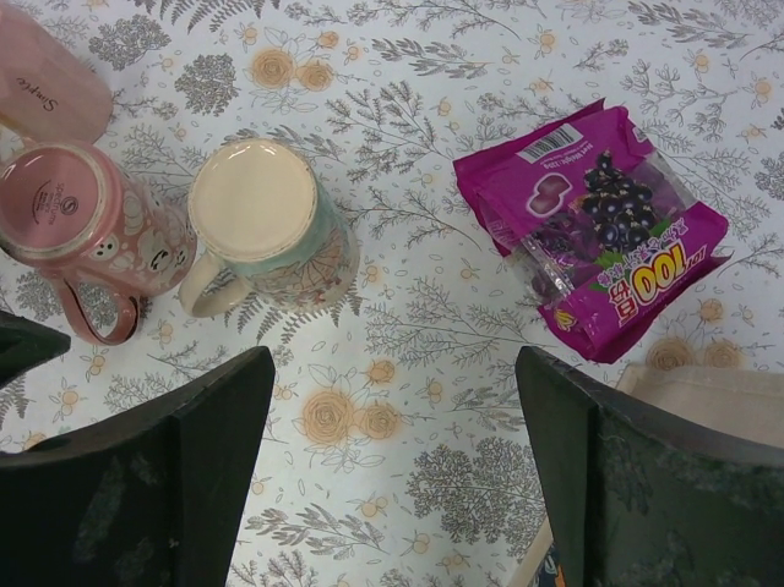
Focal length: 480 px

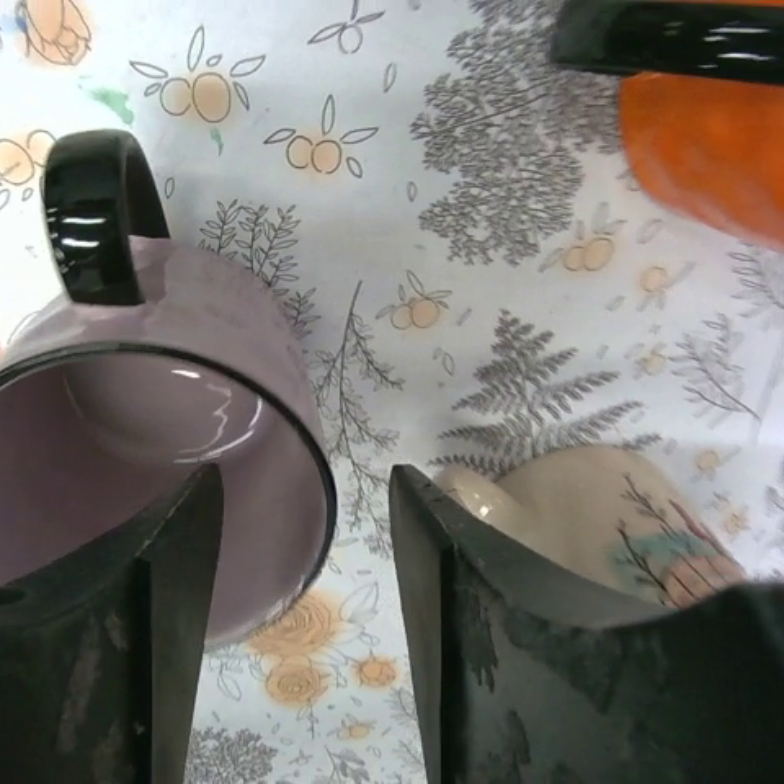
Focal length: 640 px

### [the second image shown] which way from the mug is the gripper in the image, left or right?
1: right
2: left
1: right

